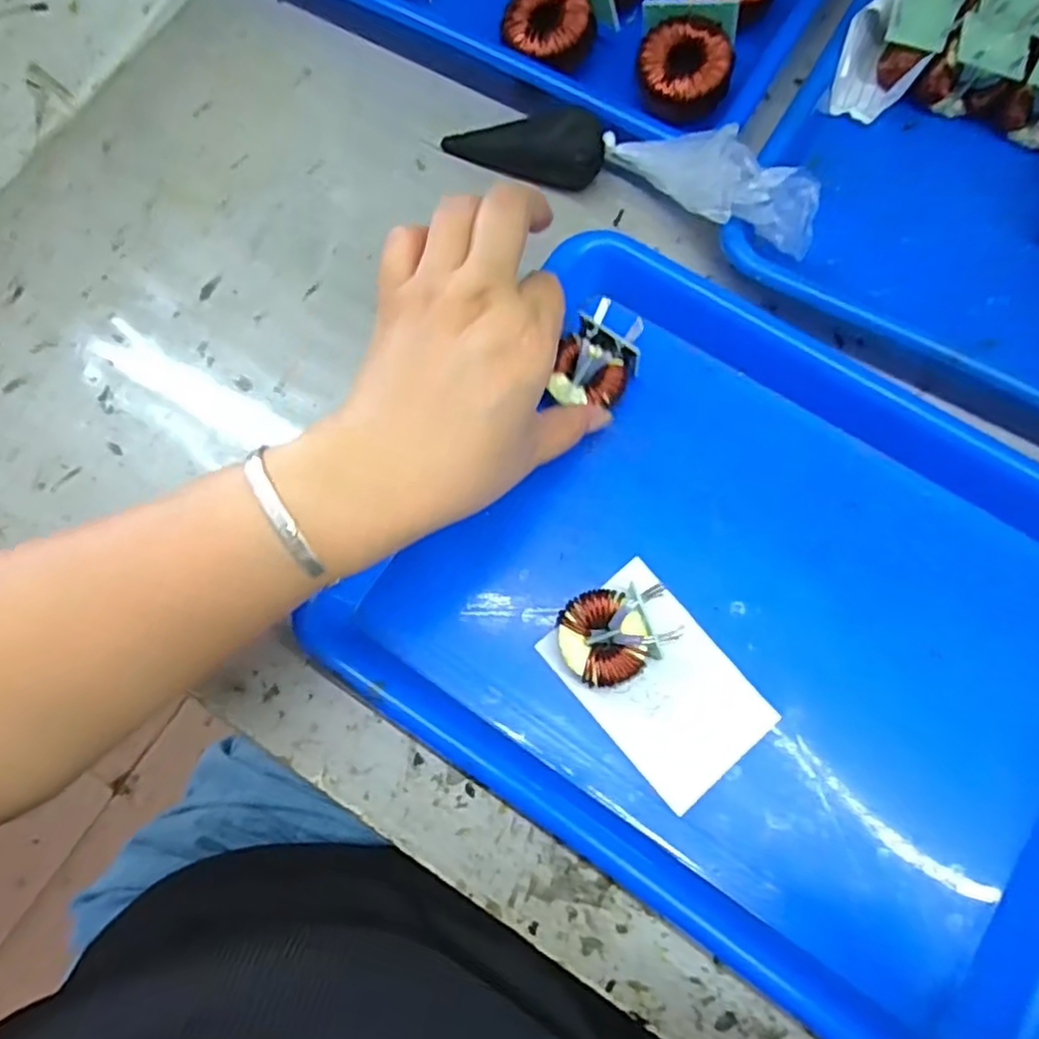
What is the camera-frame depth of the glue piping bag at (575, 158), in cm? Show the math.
Edges: (442, 139), (810, 246)
True size across the view ≈ 19.4 cm
Size in pixels = √((810 - 442)² + (246 - 139)²) = 383 px
Focal length ≈ 700 px
Distance from the camera = focal length × true size / size in pixels = 700 × 19.4 / 383 = 35.5 cm
